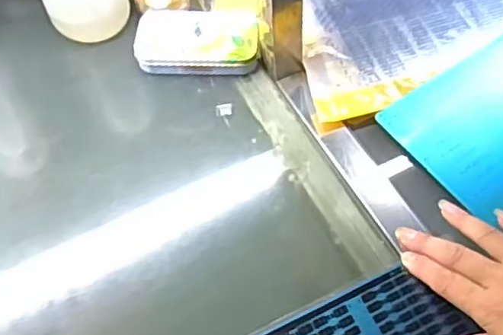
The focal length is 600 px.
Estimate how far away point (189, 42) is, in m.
0.560
